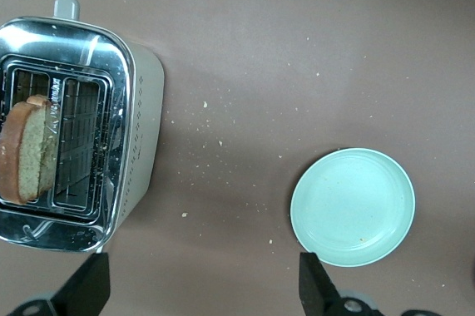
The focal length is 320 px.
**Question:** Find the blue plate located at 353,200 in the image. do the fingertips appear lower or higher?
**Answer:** Lower.

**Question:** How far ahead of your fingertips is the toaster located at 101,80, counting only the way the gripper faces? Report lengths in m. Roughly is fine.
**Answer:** 0.17

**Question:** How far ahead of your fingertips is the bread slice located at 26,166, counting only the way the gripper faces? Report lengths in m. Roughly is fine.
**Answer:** 0.14

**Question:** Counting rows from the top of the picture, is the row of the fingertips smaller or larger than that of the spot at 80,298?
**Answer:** Smaller.

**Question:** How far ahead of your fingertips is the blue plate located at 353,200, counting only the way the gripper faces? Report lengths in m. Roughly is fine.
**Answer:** 0.36

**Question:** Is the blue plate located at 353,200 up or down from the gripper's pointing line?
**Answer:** down

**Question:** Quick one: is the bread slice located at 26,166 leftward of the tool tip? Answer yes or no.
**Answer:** Yes.

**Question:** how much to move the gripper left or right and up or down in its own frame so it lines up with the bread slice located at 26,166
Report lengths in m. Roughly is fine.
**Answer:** 0.18 to the left, 0.02 up

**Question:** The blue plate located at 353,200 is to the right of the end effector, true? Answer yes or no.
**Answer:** Yes.

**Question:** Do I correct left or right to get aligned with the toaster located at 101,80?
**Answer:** left

